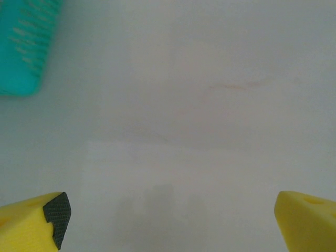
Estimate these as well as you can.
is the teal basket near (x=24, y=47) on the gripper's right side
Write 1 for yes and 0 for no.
0
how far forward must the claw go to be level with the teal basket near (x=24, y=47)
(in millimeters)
125mm
